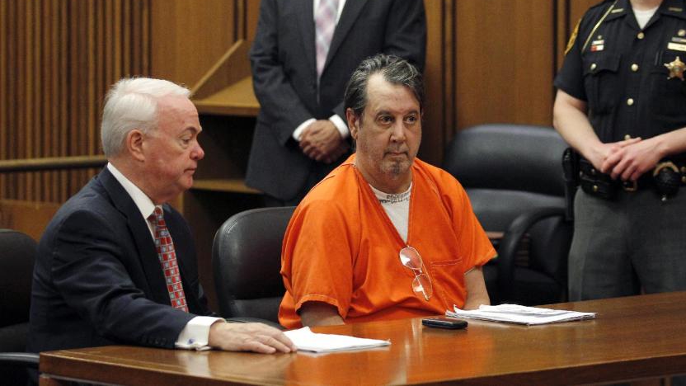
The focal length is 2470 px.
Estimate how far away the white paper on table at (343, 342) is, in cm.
472.4
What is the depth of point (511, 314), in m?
5.49
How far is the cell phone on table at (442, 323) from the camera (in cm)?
519.6
